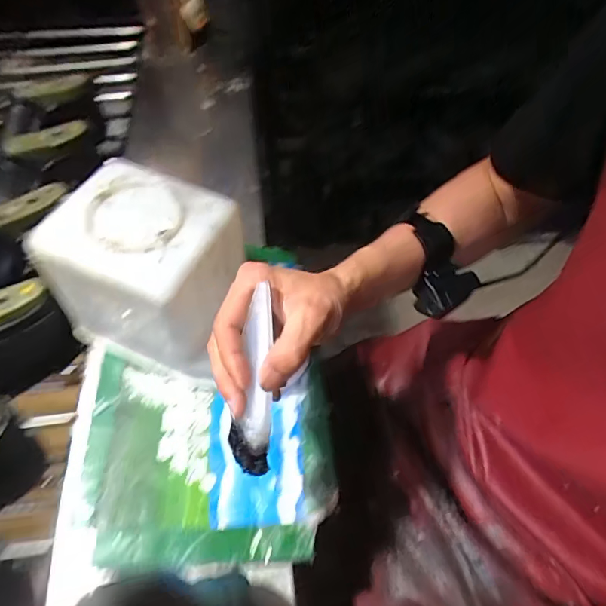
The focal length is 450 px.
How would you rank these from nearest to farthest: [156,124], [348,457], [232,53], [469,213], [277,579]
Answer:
[277,579]
[469,213]
[348,457]
[232,53]
[156,124]

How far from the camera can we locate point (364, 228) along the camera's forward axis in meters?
1.512

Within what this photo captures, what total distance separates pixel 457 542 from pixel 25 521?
44.2 cm

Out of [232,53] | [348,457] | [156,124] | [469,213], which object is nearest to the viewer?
[469,213]

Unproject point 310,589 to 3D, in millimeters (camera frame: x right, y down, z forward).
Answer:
(8, 322, 504)

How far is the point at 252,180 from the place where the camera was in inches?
53.06

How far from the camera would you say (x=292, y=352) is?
305 mm

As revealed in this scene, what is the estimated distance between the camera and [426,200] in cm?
46.9

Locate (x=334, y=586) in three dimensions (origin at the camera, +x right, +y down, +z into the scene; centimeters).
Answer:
(3.6, 32.2, 50.9)

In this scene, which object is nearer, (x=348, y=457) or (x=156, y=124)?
(x=348, y=457)

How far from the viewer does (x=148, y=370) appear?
490mm

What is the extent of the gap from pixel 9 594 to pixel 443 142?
53.34 inches

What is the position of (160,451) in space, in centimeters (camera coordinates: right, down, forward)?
(-14.1, 14.7, 44.5)

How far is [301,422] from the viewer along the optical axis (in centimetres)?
46.7

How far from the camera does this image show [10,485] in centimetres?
45.9

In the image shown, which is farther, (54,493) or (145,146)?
(145,146)

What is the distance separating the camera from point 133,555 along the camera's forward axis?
1.289 ft

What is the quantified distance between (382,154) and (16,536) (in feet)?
3.990

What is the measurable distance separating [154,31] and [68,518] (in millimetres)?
1025

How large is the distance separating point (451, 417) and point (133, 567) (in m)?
0.352

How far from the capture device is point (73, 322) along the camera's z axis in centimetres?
49.0

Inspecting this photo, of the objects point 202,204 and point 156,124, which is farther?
point 156,124

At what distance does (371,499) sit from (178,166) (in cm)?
90.2
